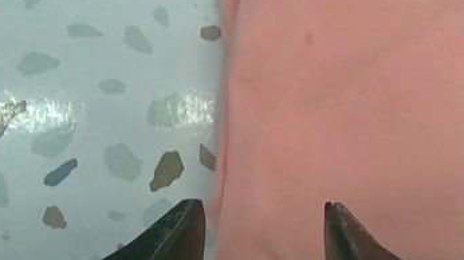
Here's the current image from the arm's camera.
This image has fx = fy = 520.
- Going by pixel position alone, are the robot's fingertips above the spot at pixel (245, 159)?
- No.
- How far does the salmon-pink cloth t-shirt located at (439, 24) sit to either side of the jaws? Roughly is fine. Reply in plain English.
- Relative to the jaws, the side-to-side position of the salmon-pink cloth t-shirt located at (439, 24) is 8 centimetres to the right.
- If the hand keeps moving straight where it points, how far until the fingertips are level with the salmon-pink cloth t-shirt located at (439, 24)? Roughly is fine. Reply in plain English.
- To be level with the salmon-pink cloth t-shirt located at (439, 24), the gripper must still advance 11 centimetres.
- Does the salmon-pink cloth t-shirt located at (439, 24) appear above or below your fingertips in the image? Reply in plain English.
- In the image, the salmon-pink cloth t-shirt located at (439, 24) is above the fingertips.
